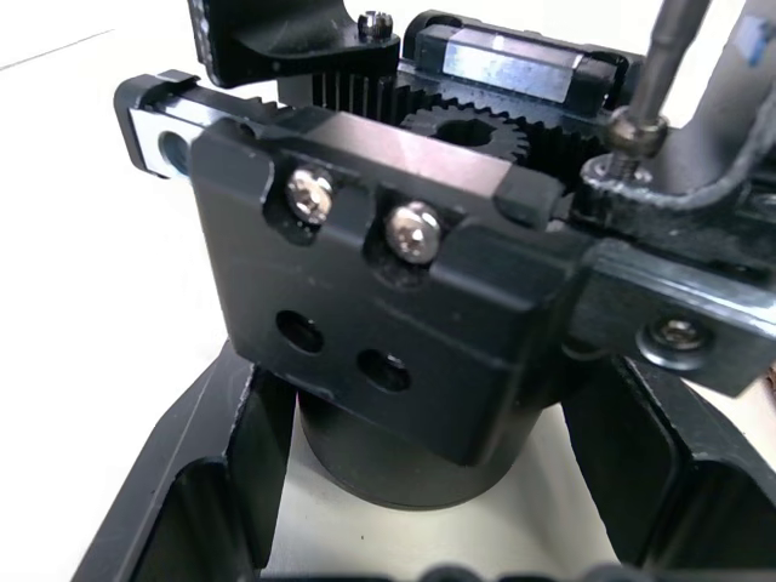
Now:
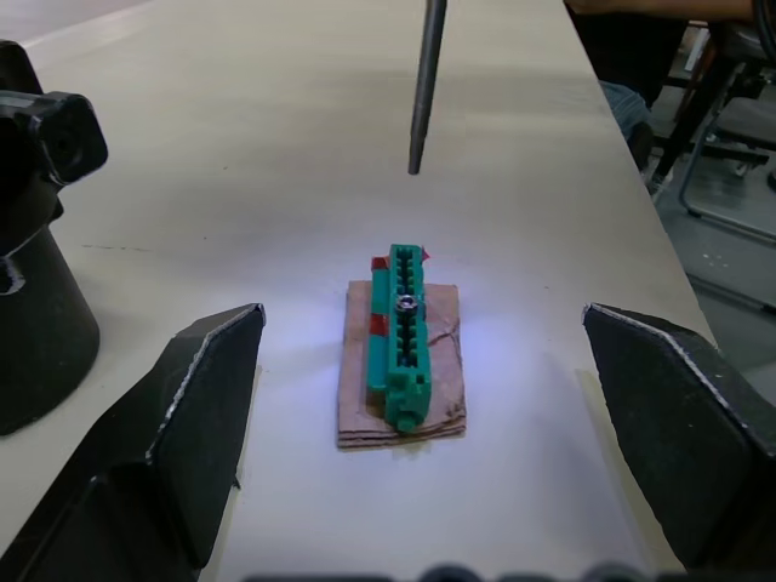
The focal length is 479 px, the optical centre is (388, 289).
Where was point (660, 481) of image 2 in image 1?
on the gripper
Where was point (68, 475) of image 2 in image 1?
on the gripper
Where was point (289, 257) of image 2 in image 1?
hidden
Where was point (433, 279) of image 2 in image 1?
out of view
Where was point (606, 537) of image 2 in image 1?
out of view
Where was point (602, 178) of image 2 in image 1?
out of view
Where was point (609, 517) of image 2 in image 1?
out of view
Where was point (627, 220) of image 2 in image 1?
out of view
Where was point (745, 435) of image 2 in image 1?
on the gripper
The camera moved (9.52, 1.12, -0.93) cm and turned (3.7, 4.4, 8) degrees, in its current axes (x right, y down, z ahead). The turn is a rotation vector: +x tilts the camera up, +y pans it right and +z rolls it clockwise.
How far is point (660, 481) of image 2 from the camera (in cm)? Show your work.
In image 1: it moves with the camera, so can't triangulate
Depth by eye ≈ 7.4 cm
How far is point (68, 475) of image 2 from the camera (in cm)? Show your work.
In image 1: it moves with the camera, so can't triangulate
Depth by eye ≈ 5.6 cm
